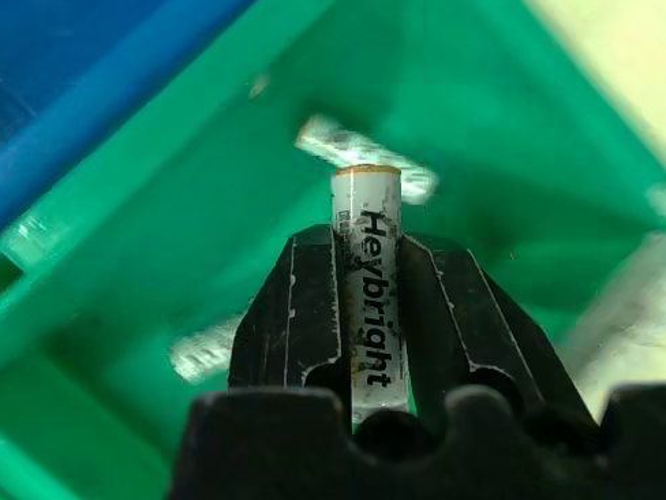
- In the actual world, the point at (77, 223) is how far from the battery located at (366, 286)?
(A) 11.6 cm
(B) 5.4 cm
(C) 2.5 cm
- (B)
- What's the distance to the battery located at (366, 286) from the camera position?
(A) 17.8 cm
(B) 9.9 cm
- (B)
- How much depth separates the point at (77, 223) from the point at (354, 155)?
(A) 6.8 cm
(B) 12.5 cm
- (A)
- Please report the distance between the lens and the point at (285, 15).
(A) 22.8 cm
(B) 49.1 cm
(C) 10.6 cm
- (C)
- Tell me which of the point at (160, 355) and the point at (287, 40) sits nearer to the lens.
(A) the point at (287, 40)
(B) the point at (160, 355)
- (A)
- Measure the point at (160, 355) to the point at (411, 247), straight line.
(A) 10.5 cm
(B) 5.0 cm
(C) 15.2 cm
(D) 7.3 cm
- (A)
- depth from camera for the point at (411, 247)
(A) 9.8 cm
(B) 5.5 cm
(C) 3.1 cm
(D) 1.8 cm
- (A)
